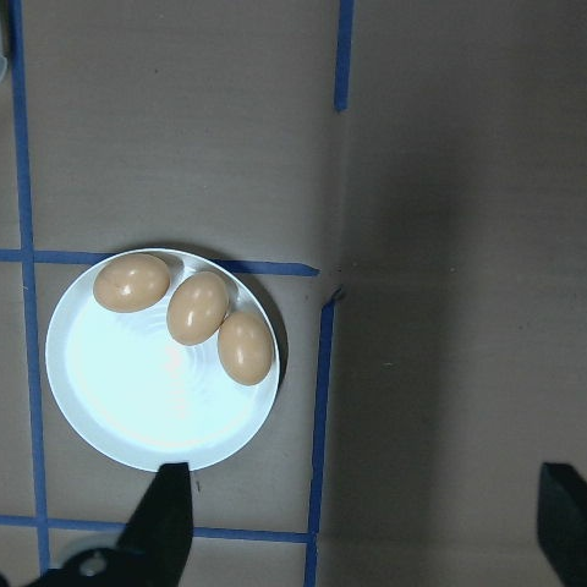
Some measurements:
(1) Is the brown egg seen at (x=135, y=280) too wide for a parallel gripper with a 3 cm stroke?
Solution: yep
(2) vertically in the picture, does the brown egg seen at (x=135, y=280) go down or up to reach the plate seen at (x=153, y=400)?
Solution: down
